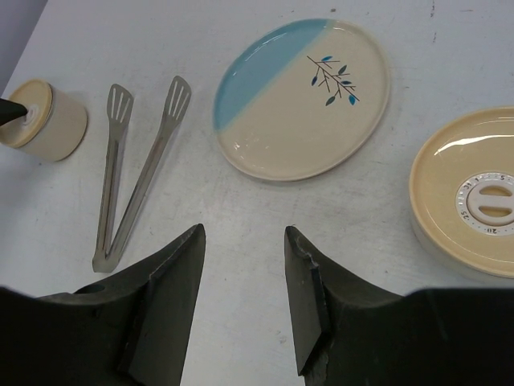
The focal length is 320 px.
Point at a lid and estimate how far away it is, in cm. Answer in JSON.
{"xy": [33, 94], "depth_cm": 47.9}
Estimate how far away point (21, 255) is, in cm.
49.6
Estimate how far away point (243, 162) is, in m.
0.365
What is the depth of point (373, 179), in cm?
30.6
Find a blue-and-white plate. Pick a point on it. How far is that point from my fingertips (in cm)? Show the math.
Where the fingertips would meet: at (243, 232), depth ≈ 14.9 cm
Blue-and-white plate: at (300, 100), depth ≈ 35.8 cm
Forward = object depth - fingertip depth = 35.8 - 14.9 = 20.9 cm
Right of the fingertips ≈ 5.6 cm
Down from the fingertips ≈ -12.7 cm
Distance = sqrt(forward^2 + right^2 + down^2) = sqrt(20.9^2 + 5.6^2 + (-12.7)^2) = 25.1 cm
